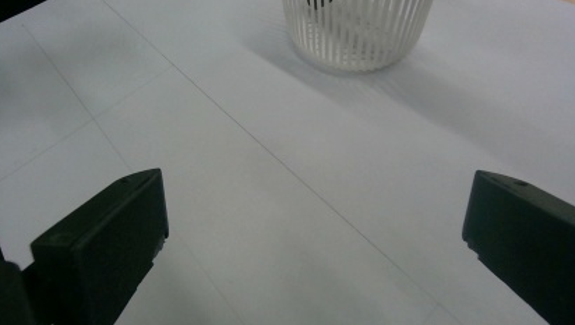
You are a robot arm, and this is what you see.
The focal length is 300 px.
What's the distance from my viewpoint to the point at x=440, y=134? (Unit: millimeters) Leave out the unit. 230
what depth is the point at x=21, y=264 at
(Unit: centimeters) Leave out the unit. 21.9
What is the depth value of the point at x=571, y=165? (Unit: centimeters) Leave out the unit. 20.6
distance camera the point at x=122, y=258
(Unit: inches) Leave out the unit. 2.7
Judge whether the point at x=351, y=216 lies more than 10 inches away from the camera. no
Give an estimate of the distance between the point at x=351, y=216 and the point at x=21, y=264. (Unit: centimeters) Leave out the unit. 24.2
